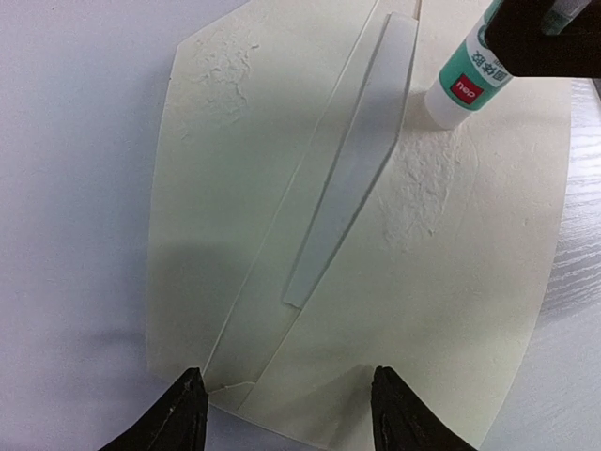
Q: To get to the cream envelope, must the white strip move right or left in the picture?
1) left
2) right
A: 2)
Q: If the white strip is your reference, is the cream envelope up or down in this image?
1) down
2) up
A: 1)
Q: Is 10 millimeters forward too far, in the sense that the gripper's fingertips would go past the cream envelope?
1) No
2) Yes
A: 1)
